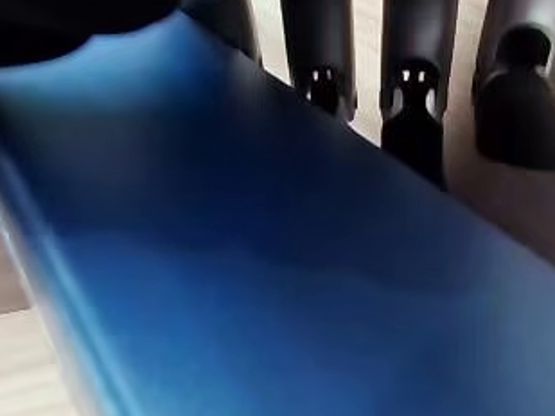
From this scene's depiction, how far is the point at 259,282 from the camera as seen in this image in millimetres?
71

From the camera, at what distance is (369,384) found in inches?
2.36

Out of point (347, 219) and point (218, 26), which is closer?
point (347, 219)

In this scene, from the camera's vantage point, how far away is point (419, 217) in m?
0.080

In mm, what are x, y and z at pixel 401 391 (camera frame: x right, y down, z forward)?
(13, 20, 59)

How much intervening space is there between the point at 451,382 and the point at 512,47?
9.9cm

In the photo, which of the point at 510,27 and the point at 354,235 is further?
the point at 510,27

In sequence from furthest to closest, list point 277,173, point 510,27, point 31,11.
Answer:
point 510,27, point 277,173, point 31,11

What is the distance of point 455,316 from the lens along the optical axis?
2.63 inches

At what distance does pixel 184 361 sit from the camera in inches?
2.46

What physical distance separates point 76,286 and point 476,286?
1.97 inches

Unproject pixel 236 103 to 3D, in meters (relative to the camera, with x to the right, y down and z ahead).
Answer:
(-0.007, -0.018, 0.102)

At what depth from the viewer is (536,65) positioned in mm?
142

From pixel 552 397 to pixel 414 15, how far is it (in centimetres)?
9.0

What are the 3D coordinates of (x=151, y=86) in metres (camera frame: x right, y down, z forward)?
(-0.023, -0.022, 0.106)

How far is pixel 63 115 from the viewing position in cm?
9.8

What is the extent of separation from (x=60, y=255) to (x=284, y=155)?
0.120 feet

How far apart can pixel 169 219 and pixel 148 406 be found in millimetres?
29

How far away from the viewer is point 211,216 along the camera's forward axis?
3.16 inches

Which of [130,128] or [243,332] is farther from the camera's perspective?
[130,128]

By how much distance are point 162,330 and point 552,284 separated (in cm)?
4.9

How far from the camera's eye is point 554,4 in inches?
4.46

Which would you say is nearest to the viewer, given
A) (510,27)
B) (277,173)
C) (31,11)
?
(31,11)
